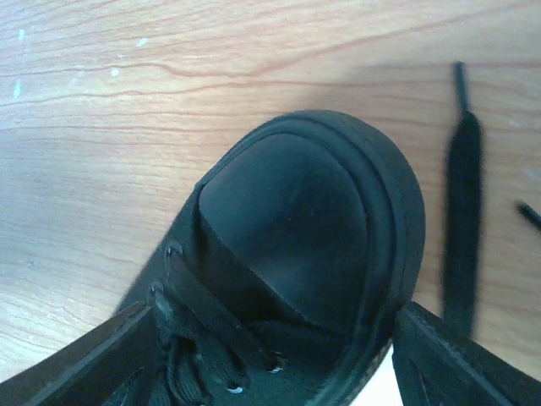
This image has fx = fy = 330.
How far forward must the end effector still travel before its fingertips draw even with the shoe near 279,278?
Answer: 1.0 cm
